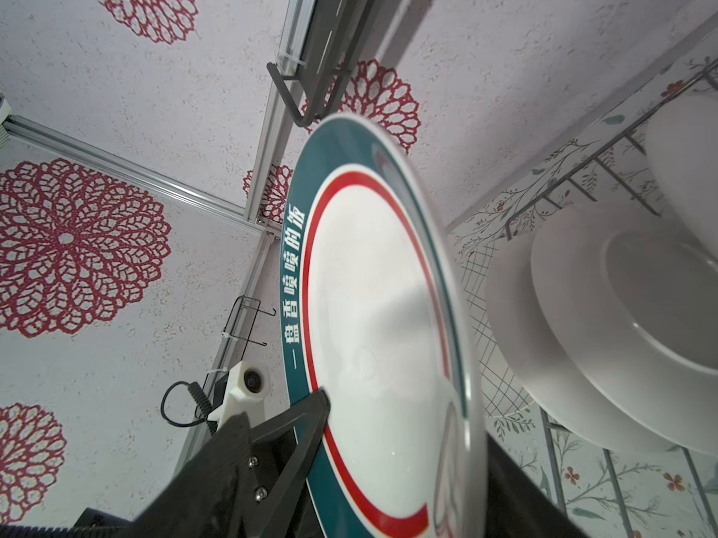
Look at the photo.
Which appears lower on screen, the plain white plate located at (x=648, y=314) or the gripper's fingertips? In the picture, the gripper's fingertips appear lower than the plain white plate located at (x=648, y=314).
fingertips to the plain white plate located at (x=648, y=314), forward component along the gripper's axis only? The plain white plate located at (x=648, y=314): 0.095 m.
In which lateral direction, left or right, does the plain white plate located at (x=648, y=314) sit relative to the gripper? Easy: right.
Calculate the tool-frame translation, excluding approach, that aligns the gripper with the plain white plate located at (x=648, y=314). You'd move 0.193 m right and 0.028 m down.
